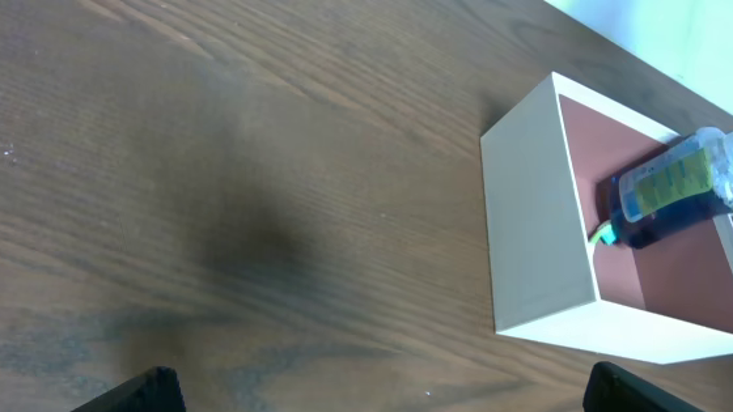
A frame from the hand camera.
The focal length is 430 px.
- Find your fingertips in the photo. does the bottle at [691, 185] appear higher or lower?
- higher
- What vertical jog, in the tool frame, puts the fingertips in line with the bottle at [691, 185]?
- 4.5 cm down
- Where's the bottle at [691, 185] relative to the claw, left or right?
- right
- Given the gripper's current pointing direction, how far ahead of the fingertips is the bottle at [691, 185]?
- ~26.5 cm
